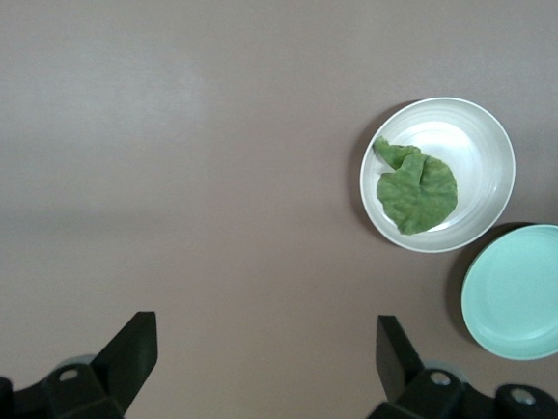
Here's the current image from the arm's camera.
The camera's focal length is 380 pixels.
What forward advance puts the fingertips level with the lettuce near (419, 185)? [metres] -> Approximately 0.314 m.
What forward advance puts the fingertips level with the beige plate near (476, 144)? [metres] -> Approximately 0.321 m.
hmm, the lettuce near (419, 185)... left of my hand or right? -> Pretty sure it's right.
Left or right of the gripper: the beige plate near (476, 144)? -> Right, that's it.
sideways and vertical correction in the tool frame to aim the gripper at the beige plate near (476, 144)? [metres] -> Go 0.247 m to the right and 0.095 m up.
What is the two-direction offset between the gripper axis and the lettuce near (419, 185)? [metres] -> The in-plane displacement from the gripper axis to the lettuce near (419, 185) amounts to 0.173 m to the right and 0.042 m up.
